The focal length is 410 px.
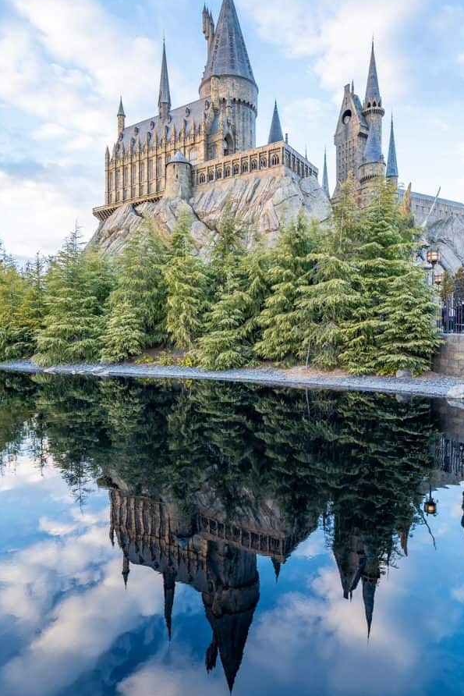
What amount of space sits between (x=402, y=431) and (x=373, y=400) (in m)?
3.62

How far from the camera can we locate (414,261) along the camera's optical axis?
16.0 metres

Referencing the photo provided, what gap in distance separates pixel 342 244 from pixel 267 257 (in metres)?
3.46

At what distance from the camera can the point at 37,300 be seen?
83.4ft

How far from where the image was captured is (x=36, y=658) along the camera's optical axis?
2454 millimetres

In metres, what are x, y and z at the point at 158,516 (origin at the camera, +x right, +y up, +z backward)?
(-0.73, -1.68, -4.11)

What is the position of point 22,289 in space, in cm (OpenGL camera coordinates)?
(-1384, 384, -2700)

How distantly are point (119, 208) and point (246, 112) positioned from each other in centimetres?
2063

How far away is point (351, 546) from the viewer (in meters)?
3.55

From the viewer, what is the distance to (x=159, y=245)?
2229 cm

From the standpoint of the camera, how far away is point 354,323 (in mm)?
15396

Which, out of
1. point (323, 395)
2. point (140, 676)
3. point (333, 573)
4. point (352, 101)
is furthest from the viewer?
point (352, 101)

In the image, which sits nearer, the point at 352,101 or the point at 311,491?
the point at 311,491

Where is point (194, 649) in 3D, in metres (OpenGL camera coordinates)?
(-0.23, -1.83, -2.51)

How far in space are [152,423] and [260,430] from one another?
87.2 inches

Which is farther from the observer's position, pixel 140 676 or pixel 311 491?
pixel 311 491

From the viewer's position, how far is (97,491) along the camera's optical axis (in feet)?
16.0

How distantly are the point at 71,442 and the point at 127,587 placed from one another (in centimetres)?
432

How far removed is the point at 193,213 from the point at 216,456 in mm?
41850

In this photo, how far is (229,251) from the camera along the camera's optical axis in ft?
67.7

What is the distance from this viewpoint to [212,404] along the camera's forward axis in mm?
10454

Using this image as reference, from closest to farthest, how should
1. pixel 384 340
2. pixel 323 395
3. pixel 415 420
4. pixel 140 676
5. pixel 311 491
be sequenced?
pixel 140 676 → pixel 311 491 → pixel 415 420 → pixel 323 395 → pixel 384 340
